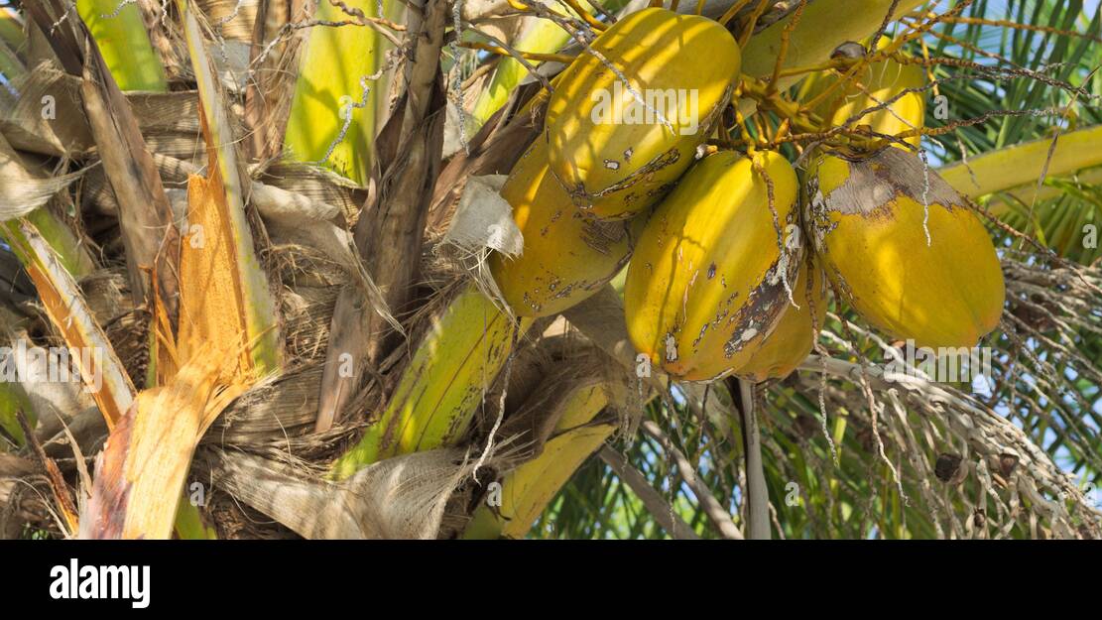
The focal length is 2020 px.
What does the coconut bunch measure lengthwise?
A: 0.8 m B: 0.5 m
B

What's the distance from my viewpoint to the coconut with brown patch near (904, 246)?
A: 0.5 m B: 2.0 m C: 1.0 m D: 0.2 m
B

